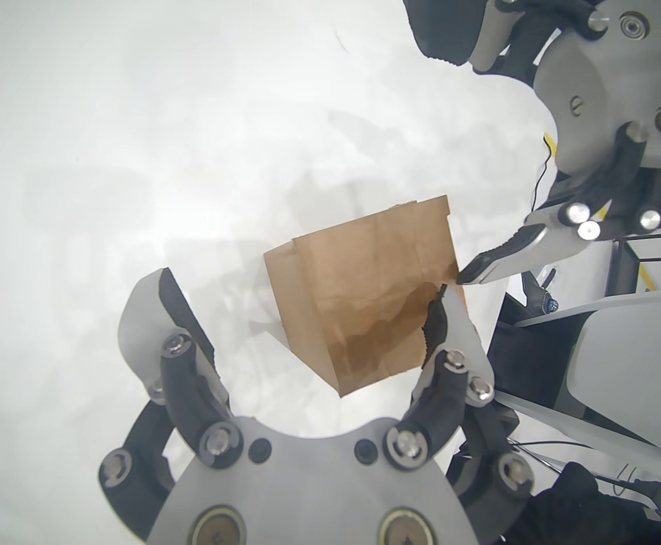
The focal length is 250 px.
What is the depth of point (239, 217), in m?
0.179
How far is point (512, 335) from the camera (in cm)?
61.9
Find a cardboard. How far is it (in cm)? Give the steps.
Location: (354, 288)
Endpoints: (351, 221), (400, 372)
Span in the image = sqrt((400 - 351)**2 + (372 - 221)**2) = 159 px
Real span ~ 8.3 cm
Depth = focal length * real span / span in the image = 250 * 8.3 / 159 = 13.1 cm
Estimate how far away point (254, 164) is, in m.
0.183
